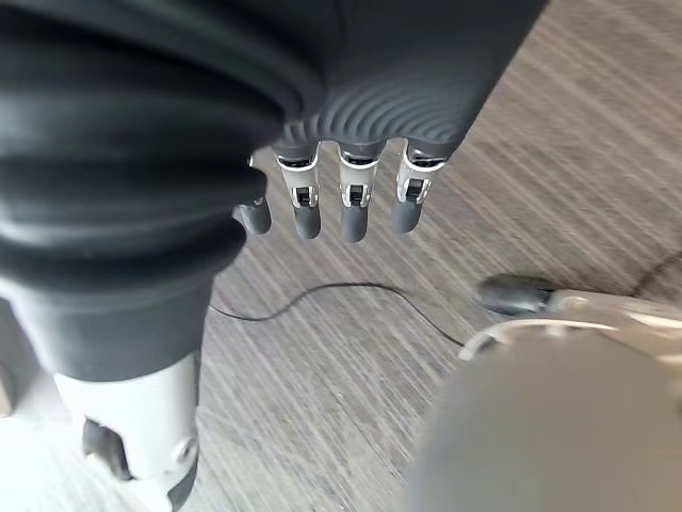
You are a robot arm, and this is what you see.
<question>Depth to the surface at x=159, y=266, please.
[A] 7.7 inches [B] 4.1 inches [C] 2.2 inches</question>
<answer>C</answer>
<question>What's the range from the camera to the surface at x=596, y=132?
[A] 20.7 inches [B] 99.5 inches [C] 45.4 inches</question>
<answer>A</answer>
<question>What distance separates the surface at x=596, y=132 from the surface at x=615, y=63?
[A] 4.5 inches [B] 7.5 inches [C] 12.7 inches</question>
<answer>A</answer>
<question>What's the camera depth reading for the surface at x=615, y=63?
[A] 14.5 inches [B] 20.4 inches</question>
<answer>B</answer>
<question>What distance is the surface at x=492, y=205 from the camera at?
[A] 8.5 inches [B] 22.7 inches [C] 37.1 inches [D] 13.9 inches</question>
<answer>B</answer>
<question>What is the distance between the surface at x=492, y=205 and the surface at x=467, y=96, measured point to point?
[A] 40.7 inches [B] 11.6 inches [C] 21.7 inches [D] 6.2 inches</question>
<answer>C</answer>
